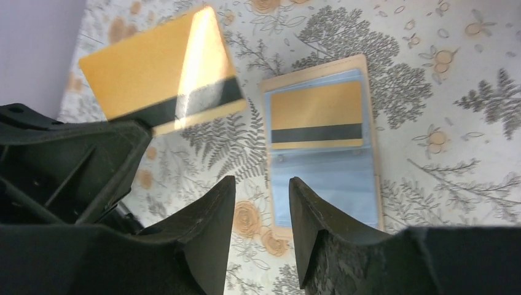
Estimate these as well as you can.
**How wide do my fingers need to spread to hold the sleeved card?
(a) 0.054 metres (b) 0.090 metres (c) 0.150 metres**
a

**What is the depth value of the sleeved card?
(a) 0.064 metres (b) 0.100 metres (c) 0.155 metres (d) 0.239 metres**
d

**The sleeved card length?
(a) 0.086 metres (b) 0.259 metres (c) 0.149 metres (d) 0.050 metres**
a

